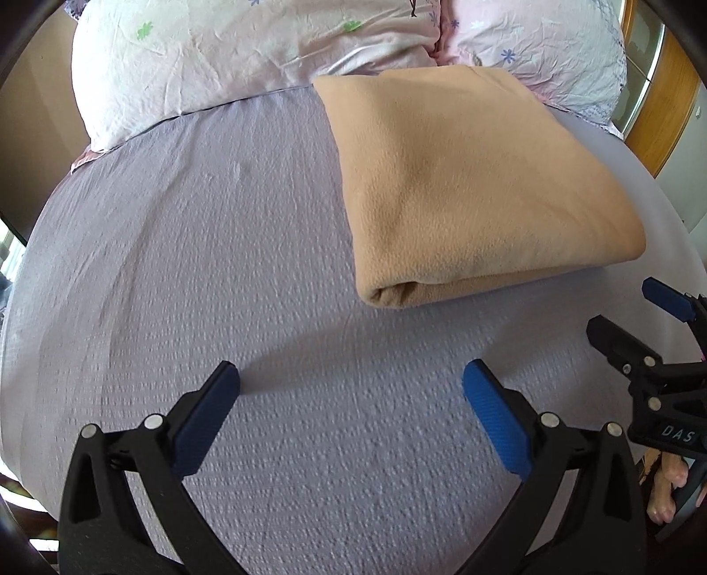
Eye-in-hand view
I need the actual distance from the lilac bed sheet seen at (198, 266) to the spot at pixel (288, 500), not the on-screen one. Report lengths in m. About 0.127 m
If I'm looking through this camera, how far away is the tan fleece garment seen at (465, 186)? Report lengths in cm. About 10.6 cm
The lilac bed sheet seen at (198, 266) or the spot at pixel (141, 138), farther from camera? The spot at pixel (141, 138)
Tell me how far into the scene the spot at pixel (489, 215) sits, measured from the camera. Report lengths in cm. About 10.0 cm
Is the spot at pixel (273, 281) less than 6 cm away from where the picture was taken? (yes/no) No
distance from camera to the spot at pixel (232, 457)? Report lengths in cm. About 9.1 cm
